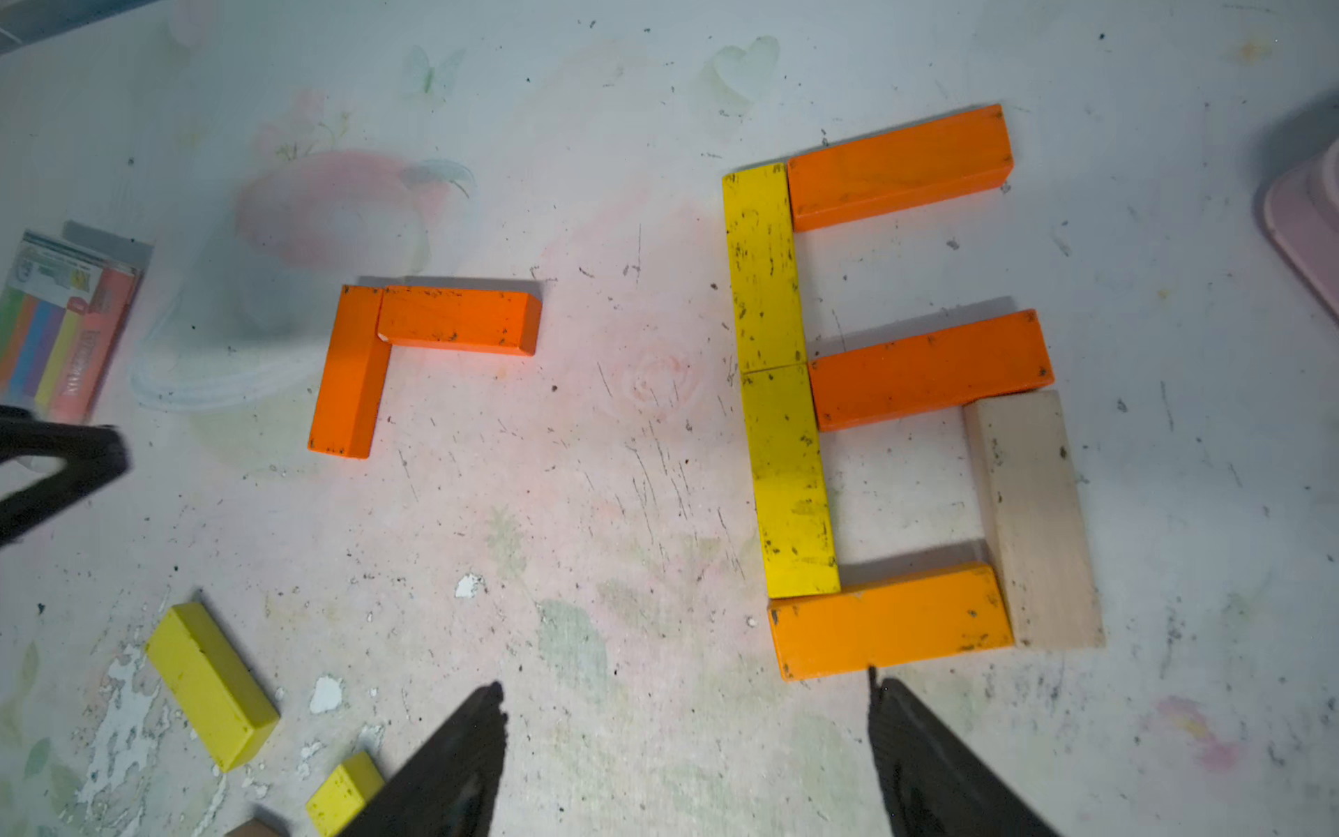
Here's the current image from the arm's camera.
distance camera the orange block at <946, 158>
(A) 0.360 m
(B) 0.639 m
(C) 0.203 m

C

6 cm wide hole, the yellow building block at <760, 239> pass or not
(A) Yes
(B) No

A

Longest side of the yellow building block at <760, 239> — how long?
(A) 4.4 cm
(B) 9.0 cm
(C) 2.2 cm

B

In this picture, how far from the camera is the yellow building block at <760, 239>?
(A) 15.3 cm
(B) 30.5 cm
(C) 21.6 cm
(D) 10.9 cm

C

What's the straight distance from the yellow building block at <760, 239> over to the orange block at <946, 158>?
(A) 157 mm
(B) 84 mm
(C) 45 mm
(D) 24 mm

B

